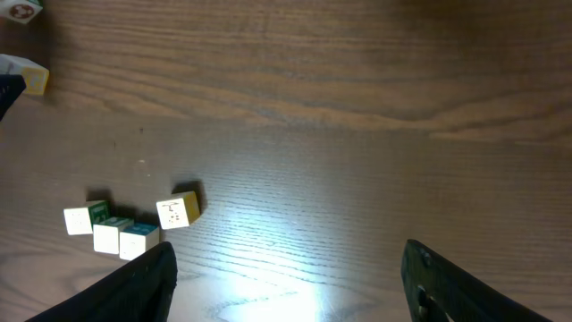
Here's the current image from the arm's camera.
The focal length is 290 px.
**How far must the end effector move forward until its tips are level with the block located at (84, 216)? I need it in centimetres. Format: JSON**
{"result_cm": 18.4}

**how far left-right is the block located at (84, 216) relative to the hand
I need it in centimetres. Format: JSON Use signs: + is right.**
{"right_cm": -21.6}

